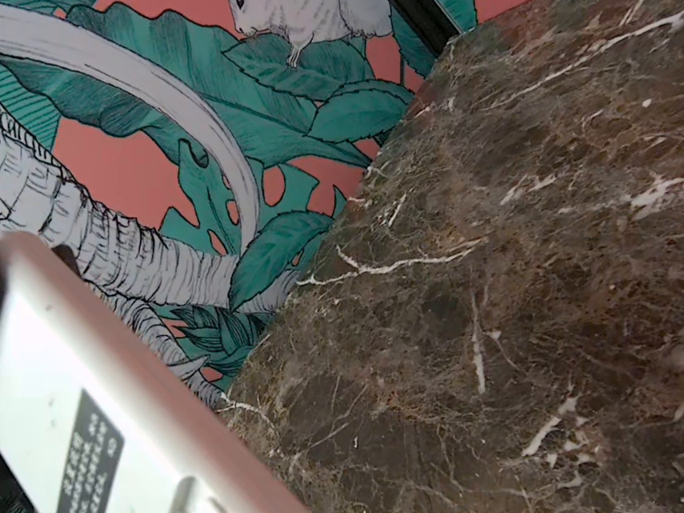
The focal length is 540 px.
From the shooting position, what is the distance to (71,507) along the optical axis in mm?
108

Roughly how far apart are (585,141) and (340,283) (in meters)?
0.25

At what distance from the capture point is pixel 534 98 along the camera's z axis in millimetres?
520

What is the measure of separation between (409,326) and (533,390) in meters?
0.14

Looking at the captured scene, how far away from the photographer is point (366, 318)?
503 millimetres

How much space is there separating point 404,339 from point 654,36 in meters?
0.26

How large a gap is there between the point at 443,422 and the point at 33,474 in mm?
279

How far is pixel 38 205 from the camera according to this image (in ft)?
1.96

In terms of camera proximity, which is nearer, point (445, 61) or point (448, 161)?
point (448, 161)

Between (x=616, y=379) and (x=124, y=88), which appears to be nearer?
(x=616, y=379)

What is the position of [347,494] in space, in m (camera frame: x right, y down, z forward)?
(0.004, 0.162, 0.374)

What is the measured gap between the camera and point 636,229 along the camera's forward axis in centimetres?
34.3

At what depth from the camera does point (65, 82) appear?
0.61m

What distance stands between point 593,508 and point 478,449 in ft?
0.25

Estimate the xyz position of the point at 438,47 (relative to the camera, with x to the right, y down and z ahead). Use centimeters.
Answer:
(12.2, -25.5, 81.1)

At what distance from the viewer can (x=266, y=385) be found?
56.9 cm

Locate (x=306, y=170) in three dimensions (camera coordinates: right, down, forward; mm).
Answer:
(-51, -102, 748)

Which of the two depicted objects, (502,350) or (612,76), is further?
(612,76)

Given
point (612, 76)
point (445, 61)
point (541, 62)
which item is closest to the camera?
point (612, 76)

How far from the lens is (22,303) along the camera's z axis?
0.12 m

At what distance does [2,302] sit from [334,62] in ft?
2.23

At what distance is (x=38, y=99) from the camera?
0.59 meters

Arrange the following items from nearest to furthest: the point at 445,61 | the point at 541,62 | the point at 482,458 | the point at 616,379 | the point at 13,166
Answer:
the point at 616,379 < the point at 482,458 < the point at 541,62 < the point at 13,166 < the point at 445,61
